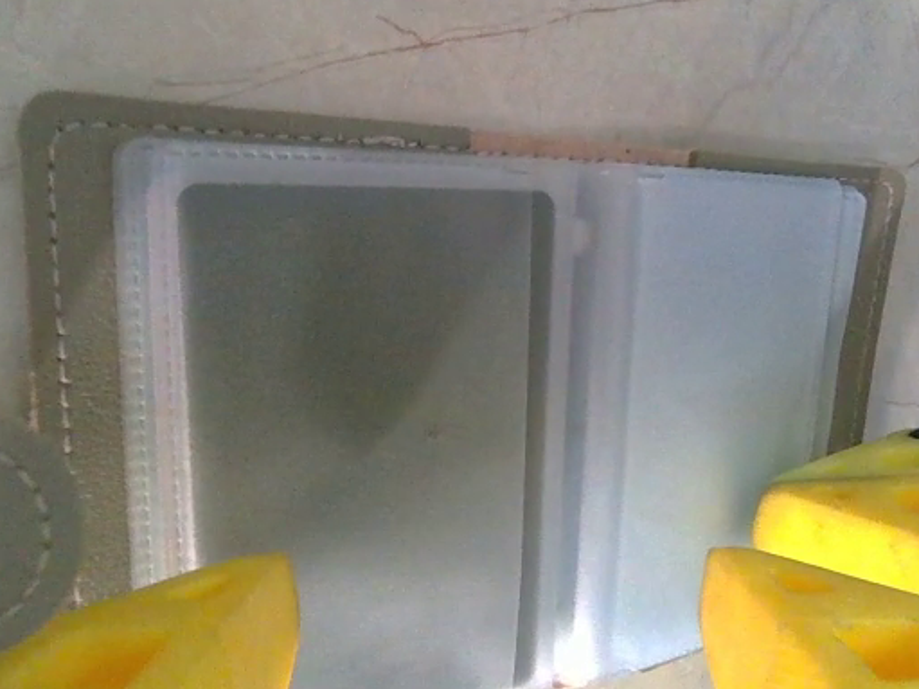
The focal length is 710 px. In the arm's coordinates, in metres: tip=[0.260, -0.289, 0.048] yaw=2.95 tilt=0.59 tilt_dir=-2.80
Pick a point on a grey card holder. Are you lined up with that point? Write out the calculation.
Grey card holder: at (484, 373)
Going straight down, the gripper lands at: (421, 518)
Offset right in the picture: about 0.012 m
Offset up in the picture: about 0.023 m
Picture right, in the arm's axes = (cos(yaw), sin(yaw)) = (cos(2.95), sin(2.95)) = (-0.982, 0.190)
Picture up, in the arm's axes = (-sin(yaw), cos(yaw)) = (-0.190, -0.982)
Move = offset right * picture right + offset up * picture up = 0.012 * (-0.982, 0.190) + 0.023 * (-0.190, -0.982) = (-0.016, -0.020) m
Goal = tip + move = (0.260, -0.289) + (-0.016, -0.020) = (0.244, -0.309) m
Distance to move = sqrt((-0.016)^2 + (-0.020)^2) = 0.026 m
Lined up (within 0.02 m)? 0.026 >= 0.02, so no
